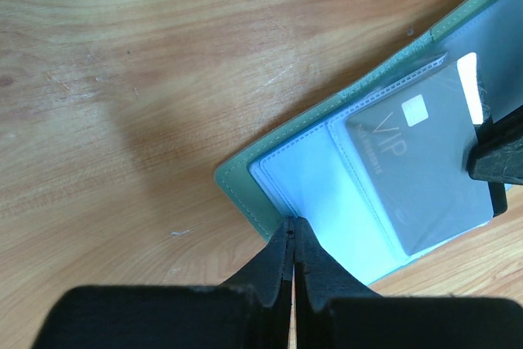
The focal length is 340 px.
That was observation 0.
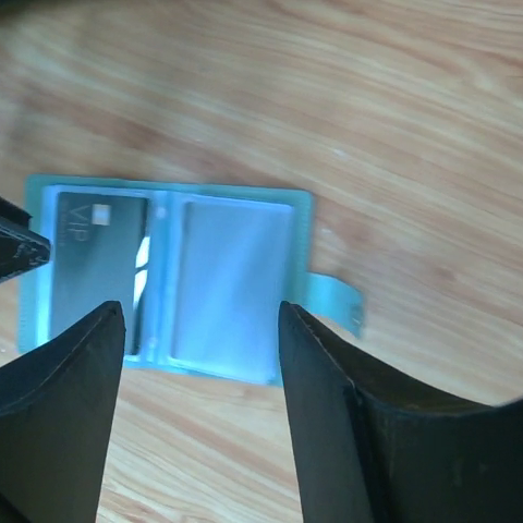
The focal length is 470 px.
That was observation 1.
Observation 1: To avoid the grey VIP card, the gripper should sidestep right.
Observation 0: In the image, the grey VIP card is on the right.
